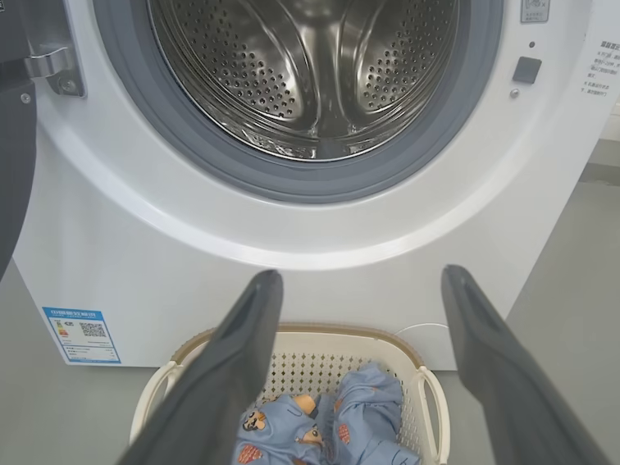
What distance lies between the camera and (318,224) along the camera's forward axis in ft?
1.463

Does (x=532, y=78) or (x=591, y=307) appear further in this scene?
(x=591, y=307)

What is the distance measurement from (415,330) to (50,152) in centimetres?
44.3

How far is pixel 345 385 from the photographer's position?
0.469m

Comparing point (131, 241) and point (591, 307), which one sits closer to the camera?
point (131, 241)

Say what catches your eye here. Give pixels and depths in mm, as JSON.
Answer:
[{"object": "blue bear-print clothes", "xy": [331, 445], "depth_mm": 455}, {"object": "white washing machine", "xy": [118, 250], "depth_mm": 447}, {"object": "cream basket", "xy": [307, 364], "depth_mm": 528}]

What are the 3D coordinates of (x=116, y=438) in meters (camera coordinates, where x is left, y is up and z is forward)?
(0.224, -0.243, 0.524)

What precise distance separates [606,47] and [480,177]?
16.0 cm

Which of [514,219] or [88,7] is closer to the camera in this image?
[88,7]

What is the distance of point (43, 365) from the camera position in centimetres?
59.4

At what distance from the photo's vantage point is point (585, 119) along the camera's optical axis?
1.124ft

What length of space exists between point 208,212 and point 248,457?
9.47 inches

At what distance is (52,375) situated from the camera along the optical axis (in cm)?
58.5

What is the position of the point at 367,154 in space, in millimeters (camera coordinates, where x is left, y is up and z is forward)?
(-60, 80, 412)

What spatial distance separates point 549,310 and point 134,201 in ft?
2.350

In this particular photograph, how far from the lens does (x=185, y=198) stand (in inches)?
16.80

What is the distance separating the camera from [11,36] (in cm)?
29.3

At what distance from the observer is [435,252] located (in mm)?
445
